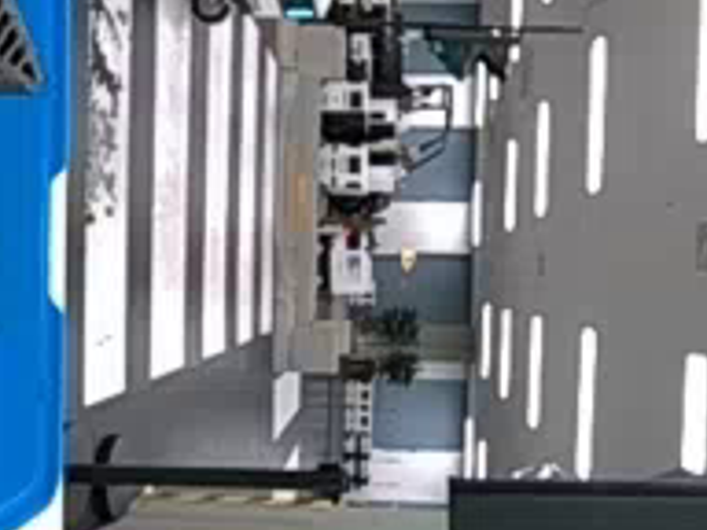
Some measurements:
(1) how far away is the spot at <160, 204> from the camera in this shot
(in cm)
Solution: 345.9 cm
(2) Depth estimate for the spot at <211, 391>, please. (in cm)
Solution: 452.4 cm
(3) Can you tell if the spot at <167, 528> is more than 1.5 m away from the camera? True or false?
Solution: true
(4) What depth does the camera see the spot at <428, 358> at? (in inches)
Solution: 406.5 in
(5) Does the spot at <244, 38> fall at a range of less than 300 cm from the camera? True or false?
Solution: false
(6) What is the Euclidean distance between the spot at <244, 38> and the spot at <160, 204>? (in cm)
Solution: 221.3 cm
